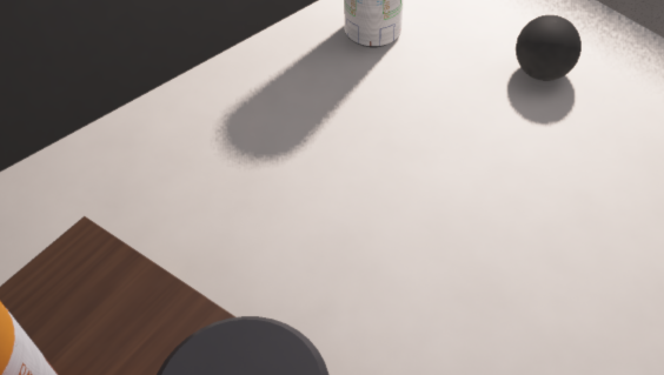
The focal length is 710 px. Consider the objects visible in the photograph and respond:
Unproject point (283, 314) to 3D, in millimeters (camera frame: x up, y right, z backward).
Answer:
(-86, -33, -481)

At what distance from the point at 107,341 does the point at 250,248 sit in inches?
5.69

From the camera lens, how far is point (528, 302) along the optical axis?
1.573 ft

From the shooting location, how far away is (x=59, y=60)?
2.783 ft

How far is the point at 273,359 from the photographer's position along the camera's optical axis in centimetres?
34.3

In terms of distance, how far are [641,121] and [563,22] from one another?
0.106 meters

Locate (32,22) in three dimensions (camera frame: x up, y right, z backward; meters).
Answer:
(0.177, -0.321, -0.799)

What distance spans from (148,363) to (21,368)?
0.313 ft

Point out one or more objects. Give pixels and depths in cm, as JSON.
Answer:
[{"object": "ball", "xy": [548, 47], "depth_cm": 57.8}]

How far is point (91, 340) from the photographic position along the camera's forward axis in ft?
1.286

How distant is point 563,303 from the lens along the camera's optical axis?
47.8 cm

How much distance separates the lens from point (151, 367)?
14.98 inches

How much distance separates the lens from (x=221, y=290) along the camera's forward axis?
1.622 ft

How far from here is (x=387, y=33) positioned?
63.8 centimetres
